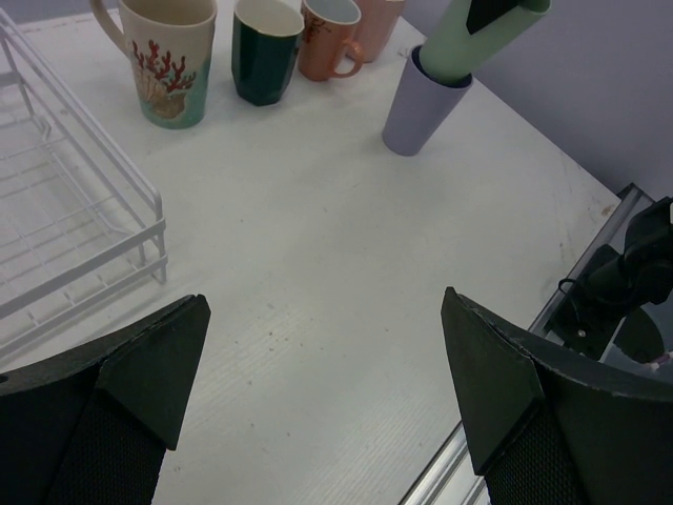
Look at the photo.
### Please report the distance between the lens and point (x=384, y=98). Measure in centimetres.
about 64.4 cm

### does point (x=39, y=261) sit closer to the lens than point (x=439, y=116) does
yes

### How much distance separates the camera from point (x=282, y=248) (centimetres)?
about 44.9 cm

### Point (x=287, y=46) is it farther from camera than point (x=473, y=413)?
yes

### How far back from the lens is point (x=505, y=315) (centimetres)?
about 49.0 cm

